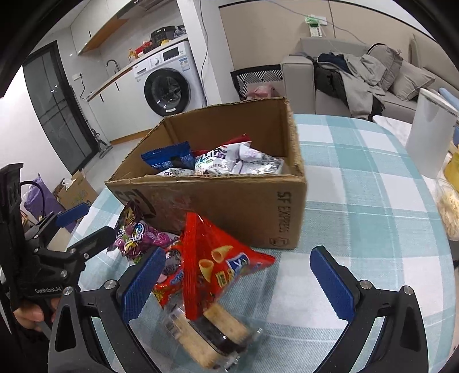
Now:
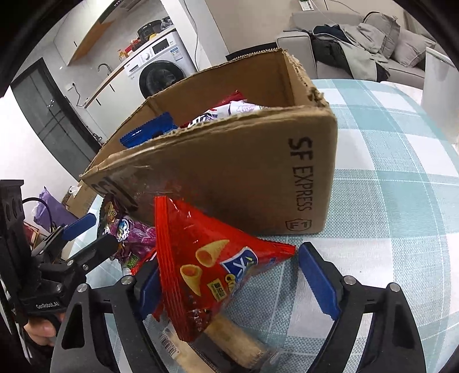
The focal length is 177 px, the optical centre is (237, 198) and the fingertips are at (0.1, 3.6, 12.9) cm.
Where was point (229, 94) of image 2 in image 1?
[237, 135]
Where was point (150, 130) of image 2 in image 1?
[168, 153]
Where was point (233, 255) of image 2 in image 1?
[234, 256]
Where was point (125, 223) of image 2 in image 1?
[141, 226]
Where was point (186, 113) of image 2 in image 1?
[198, 141]
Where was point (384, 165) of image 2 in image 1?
[355, 200]
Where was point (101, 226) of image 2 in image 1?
[118, 226]
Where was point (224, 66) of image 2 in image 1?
[235, 105]
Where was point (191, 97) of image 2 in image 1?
[204, 128]
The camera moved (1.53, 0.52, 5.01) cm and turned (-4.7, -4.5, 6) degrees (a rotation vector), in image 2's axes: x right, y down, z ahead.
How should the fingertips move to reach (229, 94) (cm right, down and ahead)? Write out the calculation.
Same point in image 1: (237, 135)
Lens distortion: too large to triangulate
Estimated depth ~ 19.7 cm
Right of the camera ~ -1.1 cm
Down from the camera ~ -13.3 cm
From the fingertips = (right, down, depth) - fingertips = (-1.1, -13.3, 19.7) - (0.1, 3.6, 12.9) = (-1.2, -16.9, 6.8) cm
Between the fingers? no
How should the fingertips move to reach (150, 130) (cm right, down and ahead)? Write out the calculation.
Same point in image 1: (168, 153)
Lens distortion: too large to triangulate
Estimated depth ~ 15.4 cm
Right of the camera ~ -8.9 cm
Down from the camera ~ -6.9 cm
From the fingertips = (right, down, depth) - fingertips = (-8.9, -6.9, 15.4) - (0.1, 3.6, 12.9) = (-9.0, -10.5, 2.5) cm
Between the fingers? no
